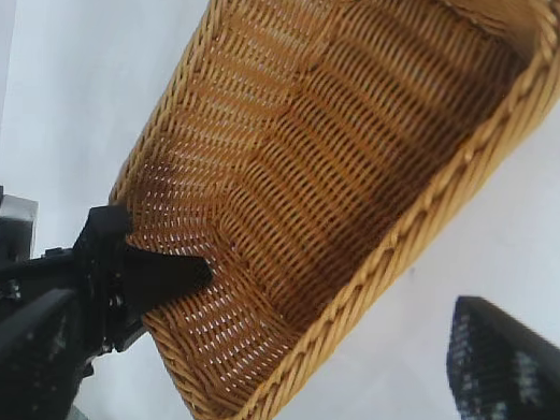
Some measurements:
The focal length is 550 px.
Report the depth value at point column 387, row 62. I need it in cm.
=> 32.5 cm
What's the distance from my viewpoint to point column 447, row 319? I need it in cm.
=> 30.8 cm
Give me the depth of point column 55, row 205. I need it in cm.
=> 58.8 cm
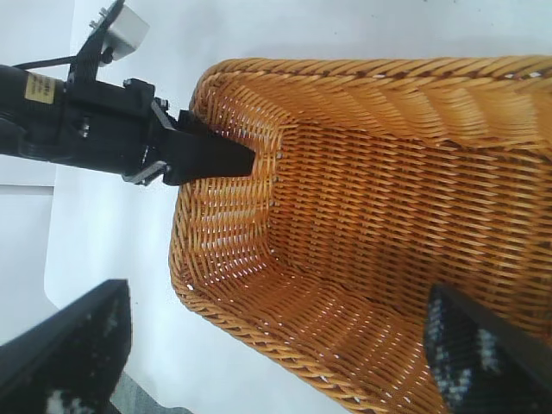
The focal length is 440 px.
Report the depth value at point column 499, row 350. I need it in cm.
=> 8.8 cm
What's the distance from my viewpoint to point column 495, row 279? I need it in cm.
=> 26.8 cm
Give me the depth of point column 189, row 196. I need it in cm.
=> 33.4 cm
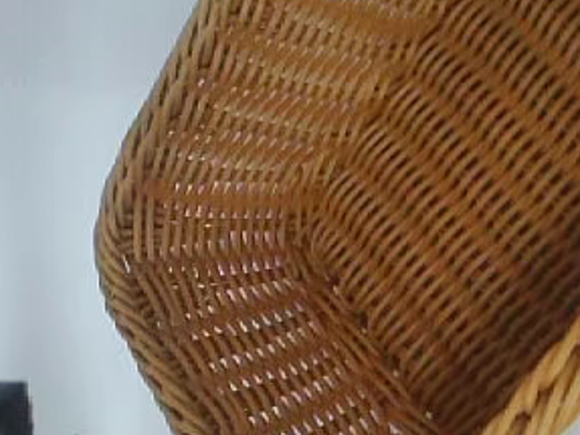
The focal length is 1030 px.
Report the depth value at point column 146, row 417. I need it in cm.
=> 51.5 cm
What's the distance from my viewpoint to point column 73, row 389? I need it in cm.
=> 56.1 cm
Give me the depth of point column 532, row 255. I need it in cm.
=> 34.3 cm
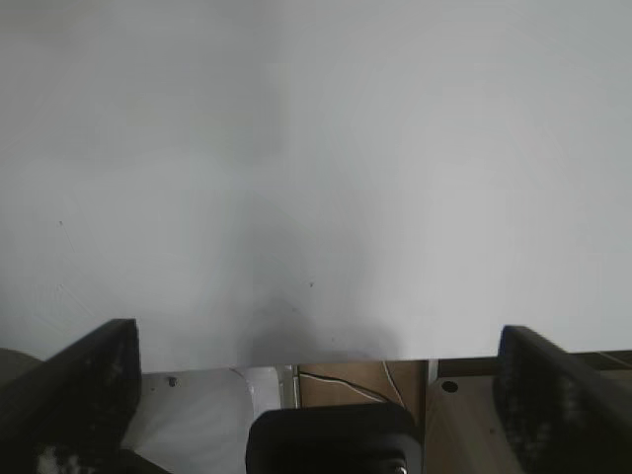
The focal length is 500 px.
Report the depth value at point column 486, row 96. I need it in cm.
=> 28.0 cm
What's the distance from my viewpoint to point column 44, row 187? I need it in cm.
=> 28.4 cm
Give me the depth of point column 169, row 145. I need it in cm.
=> 27.5 cm
